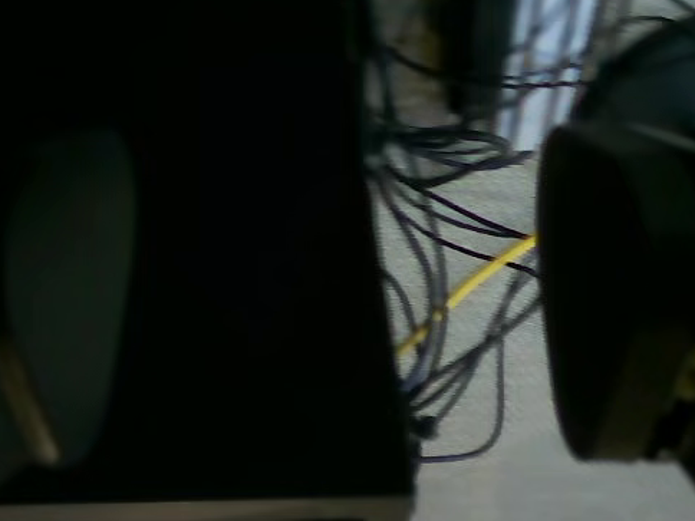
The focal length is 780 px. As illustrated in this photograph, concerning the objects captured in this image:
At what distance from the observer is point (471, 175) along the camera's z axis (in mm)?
708

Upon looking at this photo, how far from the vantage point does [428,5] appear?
0.622 meters

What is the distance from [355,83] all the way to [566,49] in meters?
0.297

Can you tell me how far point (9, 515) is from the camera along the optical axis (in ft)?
0.791

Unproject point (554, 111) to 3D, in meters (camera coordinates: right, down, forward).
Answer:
(0.179, -0.129, 0.664)

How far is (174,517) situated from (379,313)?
101 mm

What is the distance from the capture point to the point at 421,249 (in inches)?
29.44

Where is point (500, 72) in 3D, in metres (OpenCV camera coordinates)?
(0.124, -0.152, 0.622)

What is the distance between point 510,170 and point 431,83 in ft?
0.358

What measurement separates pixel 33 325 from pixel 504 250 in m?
0.711

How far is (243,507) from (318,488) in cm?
2.4

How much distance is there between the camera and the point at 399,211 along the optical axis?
72.6 centimetres

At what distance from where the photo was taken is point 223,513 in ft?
0.810

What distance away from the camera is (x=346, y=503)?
24.8 centimetres

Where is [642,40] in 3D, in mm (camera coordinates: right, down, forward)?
(250, -187, 650)

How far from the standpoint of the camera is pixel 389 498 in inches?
9.81

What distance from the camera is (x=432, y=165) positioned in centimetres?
69.9

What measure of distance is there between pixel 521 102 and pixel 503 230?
0.148 m
